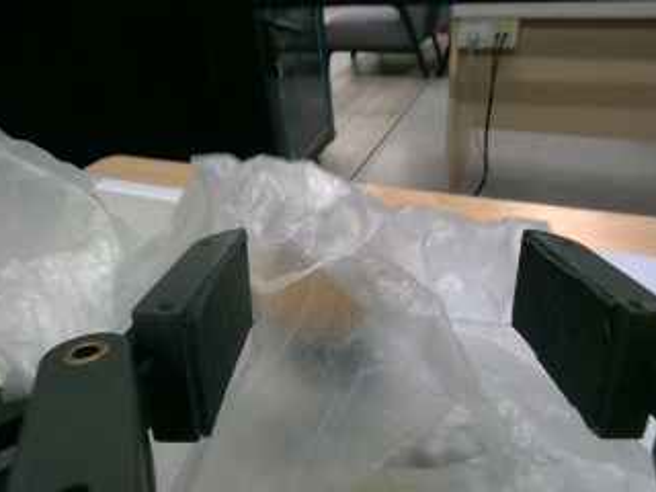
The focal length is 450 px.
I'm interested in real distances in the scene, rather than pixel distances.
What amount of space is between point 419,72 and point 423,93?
0.489 meters

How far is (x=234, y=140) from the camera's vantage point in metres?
1.524

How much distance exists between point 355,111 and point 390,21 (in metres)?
0.807

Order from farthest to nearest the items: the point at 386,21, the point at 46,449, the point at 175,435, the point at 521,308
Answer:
1. the point at 386,21
2. the point at 521,308
3. the point at 175,435
4. the point at 46,449

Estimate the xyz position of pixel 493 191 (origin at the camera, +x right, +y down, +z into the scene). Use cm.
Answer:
(68.4, -22.5, 180.1)

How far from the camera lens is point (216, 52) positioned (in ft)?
4.422

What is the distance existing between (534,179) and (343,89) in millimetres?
1710

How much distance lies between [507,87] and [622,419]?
148.1cm

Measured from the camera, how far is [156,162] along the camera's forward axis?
2.200ft

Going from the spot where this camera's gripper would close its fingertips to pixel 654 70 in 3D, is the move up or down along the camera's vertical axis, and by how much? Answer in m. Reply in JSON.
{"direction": "up", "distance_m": 0.497}

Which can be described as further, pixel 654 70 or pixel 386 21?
pixel 386 21

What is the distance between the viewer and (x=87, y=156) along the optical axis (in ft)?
4.796

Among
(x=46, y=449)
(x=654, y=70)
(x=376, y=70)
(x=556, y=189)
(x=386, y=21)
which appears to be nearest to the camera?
(x=46, y=449)

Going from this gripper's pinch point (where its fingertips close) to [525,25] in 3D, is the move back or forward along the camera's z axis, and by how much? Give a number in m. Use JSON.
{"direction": "forward", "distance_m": 1.138}

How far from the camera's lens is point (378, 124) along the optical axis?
2.507 meters

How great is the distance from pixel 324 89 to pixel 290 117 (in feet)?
1.259

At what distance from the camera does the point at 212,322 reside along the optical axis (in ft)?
0.258

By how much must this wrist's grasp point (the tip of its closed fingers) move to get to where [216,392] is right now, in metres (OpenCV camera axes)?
(-0.036, 0.020, -0.031)

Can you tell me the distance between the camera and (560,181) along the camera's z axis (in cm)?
180.3

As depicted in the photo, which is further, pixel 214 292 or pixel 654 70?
pixel 654 70

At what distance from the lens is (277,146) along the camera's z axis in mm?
1648

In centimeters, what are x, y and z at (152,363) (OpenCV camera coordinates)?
(-2.7, 1.8, 7.1)

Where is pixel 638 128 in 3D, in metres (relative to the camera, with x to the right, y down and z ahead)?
(0.931, -0.354, 1.266)

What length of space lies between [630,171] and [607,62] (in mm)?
784

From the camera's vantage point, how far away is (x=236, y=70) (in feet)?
4.651

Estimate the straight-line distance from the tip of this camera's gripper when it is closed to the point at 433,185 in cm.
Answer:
183.9

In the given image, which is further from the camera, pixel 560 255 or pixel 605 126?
pixel 605 126
